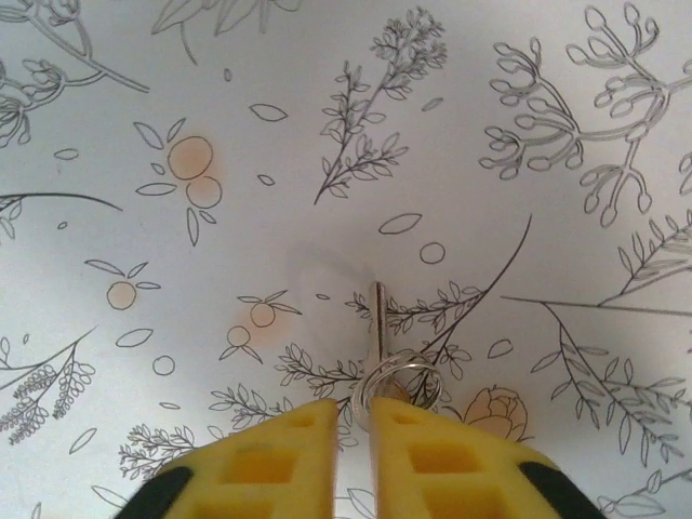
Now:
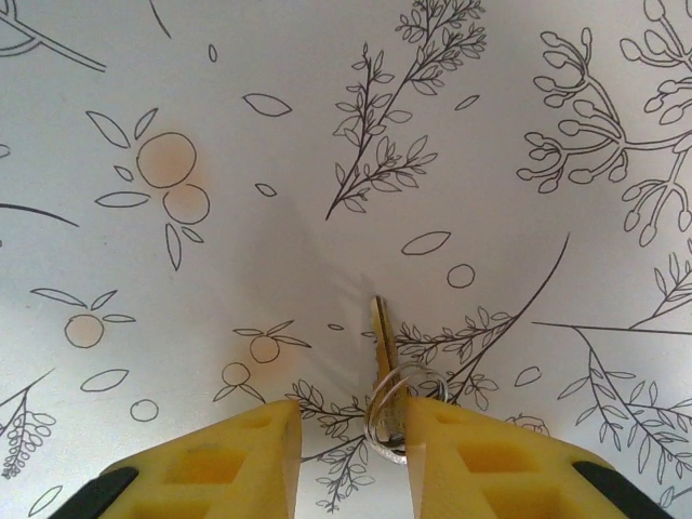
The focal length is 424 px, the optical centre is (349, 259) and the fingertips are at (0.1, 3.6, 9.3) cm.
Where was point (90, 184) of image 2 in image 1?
[132, 177]
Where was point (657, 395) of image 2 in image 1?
[633, 372]
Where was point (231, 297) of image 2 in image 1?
[237, 269]
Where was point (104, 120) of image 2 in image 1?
[145, 129]
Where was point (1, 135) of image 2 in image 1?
[73, 142]
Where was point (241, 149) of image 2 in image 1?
[247, 148]
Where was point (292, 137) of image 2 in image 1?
[287, 137]
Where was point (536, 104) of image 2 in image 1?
[494, 103]
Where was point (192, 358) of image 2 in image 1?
[203, 320]
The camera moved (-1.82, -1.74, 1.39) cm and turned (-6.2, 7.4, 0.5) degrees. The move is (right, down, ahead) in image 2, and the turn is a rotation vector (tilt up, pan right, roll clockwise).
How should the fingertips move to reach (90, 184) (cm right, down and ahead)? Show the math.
Match in image 1: (132, 177)
Lens distortion: small
Without the rotation = (132, 177) rotated by (6.2, -7.4, -0.5) degrees = (49, 122)
Parallax in y = 122 - 184 = -62 px
Pixels from centre = 122 - 259 = -137 px
Depth = (focal length × move down - pixels from centre × move ahead) / parallax = (424 × (-1.74) - (-137) × 1.39) / (-62) = (-737.76 - (-190.43)) / (-62) = -547.33 / (-62) = 8.8 cm
Right of the camera = (x - centre x) × depth / focal length = (90 - 349) × 8.8 / 424 = -5.4 cm
Down from the camera = (y - centre y) × depth / focal length = (184 - 259) × 8.8 / 424 = -1.6 cm
From the fingertips = (right, down, depth) - fingertips = (-5.4, -1.6, 8.8) - (0.1, 3.6, 9.3) = (-5.5, -5.2, -0.5) cm
Is that point where the fingertips would close? no
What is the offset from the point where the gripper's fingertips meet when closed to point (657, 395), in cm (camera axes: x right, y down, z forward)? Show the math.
Match in image 1: (633, 372)
Lens distortion: small
Without the rotation = (633, 372) rotated by (6.2, -7.4, -0.5) degrees = (555, 316)
Parallax in x = 555 - 657 = -102 px
Pixels from centre = 555 - 349 = 206 px
Depth = (focal length × move right - pixels from centre × move ahead) / parallax = (424 × (-1.82) - 206 × 1.39) / (-102) = (-771.68 - 286.34) / (-102) = -1058.02 / (-102) = 10.4 cm
Right of the camera ≈ 7.7 cm
Down from the camera ≈ 3.4 cm
From the fingertips = (right, down, depth) - fingertips = (7.7, 3.4, 10.4) - (0.1, 3.6, 9.3) = (7.6, -0.2, 1.1) cm
Is that point where the fingertips would close? no
